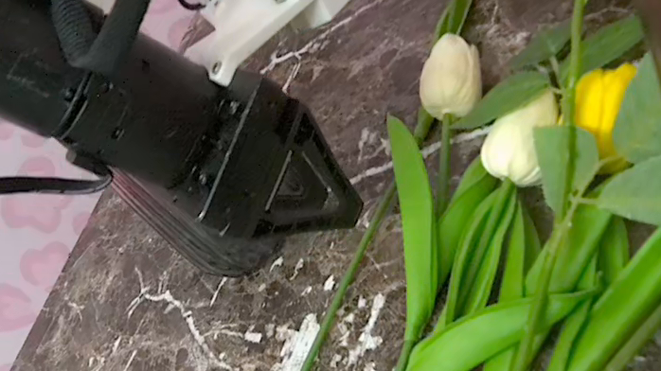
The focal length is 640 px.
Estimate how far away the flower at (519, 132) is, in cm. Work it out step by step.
Actual span ~ 3.6 cm
Opposite edges: (506, 179), (528, 103)
Span in the image = sqrt((528 - 506)**2 + (179 - 103)**2) = 79 px
Depth = focal length * actual span / span in the image = 640 * 3.6 / 79 = 29.2 cm
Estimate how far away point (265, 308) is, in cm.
43.1
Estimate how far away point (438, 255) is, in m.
0.323
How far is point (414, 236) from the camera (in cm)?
33.0
